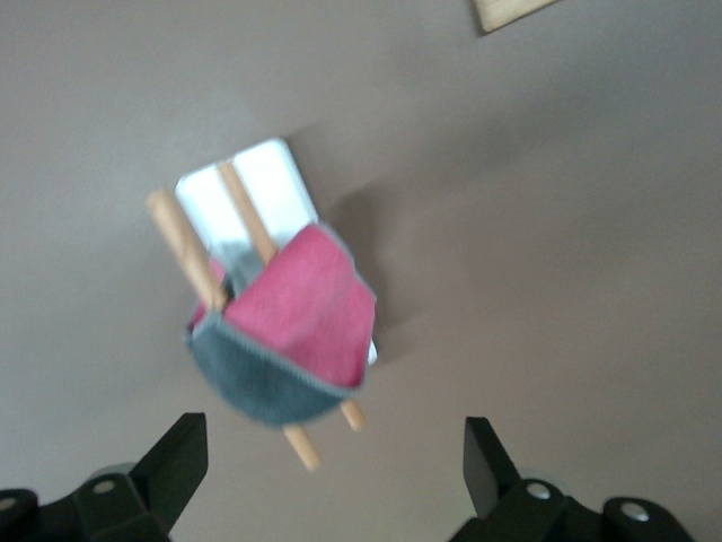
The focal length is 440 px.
[request] How much should the hand move in the plane normal to the approach direction to point right at the cloth seen at (295, 328)?
[reply] Left: 0.038 m / up: 0.014 m
[request] How far is the cloth seen at (295, 328) in front of your fingers, counting only the gripper's forward direction?
[reply] 0.139 m
